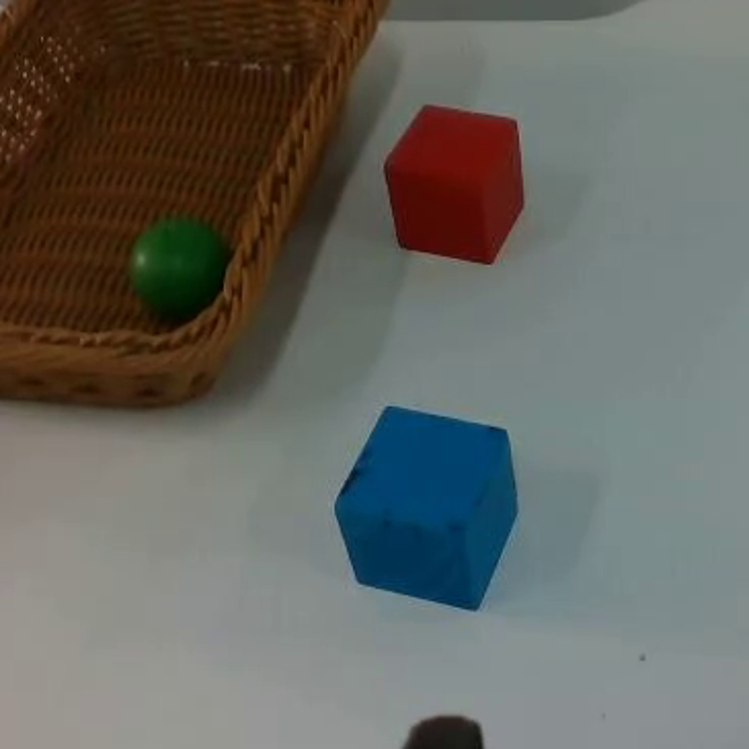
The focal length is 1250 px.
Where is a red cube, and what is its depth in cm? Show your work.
Location: (456, 181)
Edges: (442, 255), (466, 111)
Apparent span = sqrt((466 - 442)^2 + (255 - 111)^2) = 146 px
True span: about 6.6 cm
Distance = focal length * true span / apparent span = 1250 * 6.6 / 146 = 56.5 cm
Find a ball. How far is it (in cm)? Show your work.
Location: (179, 261)
Edges: (141, 303), (214, 231)
Apparent span = sqrt((214 - 141)^2 + (303 - 231)^2) = 103 px
True span: about 4.4 cm
Distance = focal length * true span / apparent span = 1250 * 4.4 / 103 = 53.4 cm
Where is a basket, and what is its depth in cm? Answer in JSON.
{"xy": [294, 134], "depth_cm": 55.6}
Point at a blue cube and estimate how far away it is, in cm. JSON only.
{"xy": [429, 507], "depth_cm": 42.9}
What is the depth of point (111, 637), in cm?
46.4
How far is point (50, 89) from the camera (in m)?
0.649
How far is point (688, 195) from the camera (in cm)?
60.7
